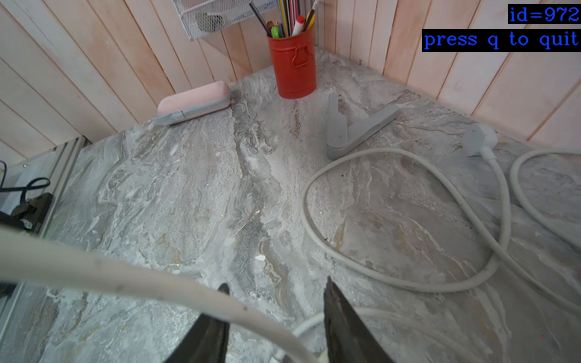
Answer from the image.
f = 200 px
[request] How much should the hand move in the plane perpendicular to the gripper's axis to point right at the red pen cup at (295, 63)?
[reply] Go 0.029 m to the right and 0.100 m up.
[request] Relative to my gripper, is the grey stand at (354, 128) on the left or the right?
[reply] Right, no doubt.
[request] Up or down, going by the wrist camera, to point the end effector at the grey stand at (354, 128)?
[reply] In the picture, up.
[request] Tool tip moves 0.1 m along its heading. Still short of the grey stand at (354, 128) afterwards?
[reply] yes
